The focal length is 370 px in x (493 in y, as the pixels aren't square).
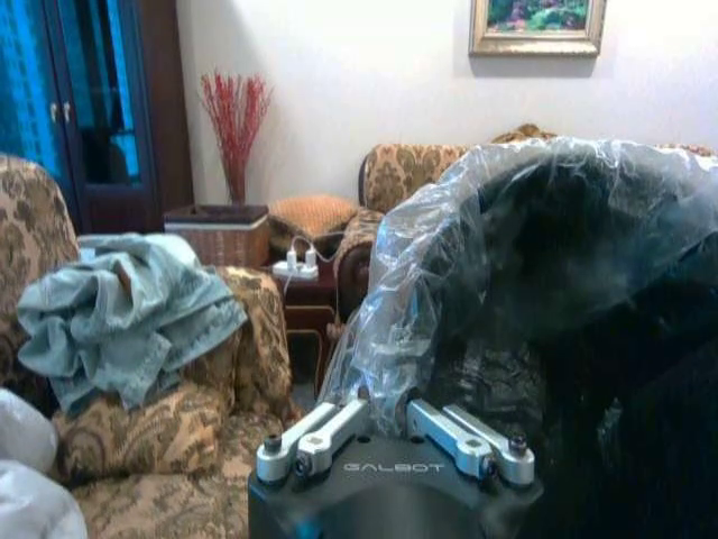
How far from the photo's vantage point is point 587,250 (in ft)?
0.643

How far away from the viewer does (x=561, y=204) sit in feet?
0.607

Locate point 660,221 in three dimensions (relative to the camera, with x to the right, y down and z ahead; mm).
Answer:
(146, -19, 176)

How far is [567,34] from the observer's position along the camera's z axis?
223.7 centimetres

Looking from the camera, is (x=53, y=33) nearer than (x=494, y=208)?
No

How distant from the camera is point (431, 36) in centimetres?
225.7

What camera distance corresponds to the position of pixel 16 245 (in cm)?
91.3

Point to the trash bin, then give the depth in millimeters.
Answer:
[561, 292], 212 millimeters

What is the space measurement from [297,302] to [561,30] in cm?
203.6

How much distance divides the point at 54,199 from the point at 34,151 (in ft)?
4.480

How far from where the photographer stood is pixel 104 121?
1.985 metres

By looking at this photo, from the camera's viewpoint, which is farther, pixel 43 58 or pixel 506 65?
pixel 506 65

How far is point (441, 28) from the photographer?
7.374 feet

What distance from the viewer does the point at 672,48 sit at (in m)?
2.268

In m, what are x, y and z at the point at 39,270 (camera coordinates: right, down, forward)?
(-0.858, -0.007, 0.961)

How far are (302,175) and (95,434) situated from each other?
180.2 centimetres

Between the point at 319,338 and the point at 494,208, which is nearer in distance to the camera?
the point at 494,208

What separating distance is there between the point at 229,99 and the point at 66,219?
1.258m
